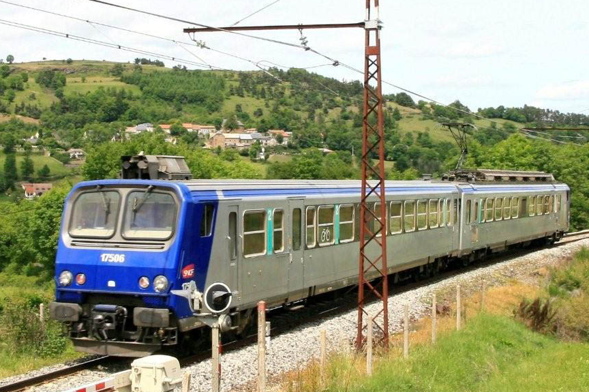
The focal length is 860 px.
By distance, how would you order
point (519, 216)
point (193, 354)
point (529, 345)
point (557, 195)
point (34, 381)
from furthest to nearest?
point (557, 195), point (519, 216), point (529, 345), point (193, 354), point (34, 381)

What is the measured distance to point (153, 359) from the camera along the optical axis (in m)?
9.26

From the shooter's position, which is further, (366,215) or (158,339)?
(366,215)

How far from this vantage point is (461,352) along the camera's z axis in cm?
1542

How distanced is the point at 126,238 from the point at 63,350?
303 cm

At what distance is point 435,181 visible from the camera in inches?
1080

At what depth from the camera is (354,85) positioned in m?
25.6

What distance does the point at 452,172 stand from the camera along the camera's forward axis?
1198 inches

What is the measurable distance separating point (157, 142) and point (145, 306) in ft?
197

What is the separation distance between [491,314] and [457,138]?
36.1 feet

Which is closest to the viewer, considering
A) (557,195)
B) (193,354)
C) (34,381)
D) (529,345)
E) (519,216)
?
(34,381)

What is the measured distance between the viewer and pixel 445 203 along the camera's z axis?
25.5 metres

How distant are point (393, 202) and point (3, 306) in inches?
562

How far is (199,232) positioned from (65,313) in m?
2.44

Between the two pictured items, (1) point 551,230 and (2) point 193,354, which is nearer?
(2) point 193,354

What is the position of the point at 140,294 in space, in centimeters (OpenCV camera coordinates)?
(-233, 149, 1293)

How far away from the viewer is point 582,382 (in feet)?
48.1

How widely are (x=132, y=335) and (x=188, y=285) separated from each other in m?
1.32

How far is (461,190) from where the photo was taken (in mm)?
26992

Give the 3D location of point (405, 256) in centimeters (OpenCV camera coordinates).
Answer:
(292, 160, 2270)

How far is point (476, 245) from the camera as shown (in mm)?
28450

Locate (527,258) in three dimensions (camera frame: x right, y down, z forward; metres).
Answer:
(8.97, 2.39, 33.20)

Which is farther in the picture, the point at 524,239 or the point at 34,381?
the point at 524,239
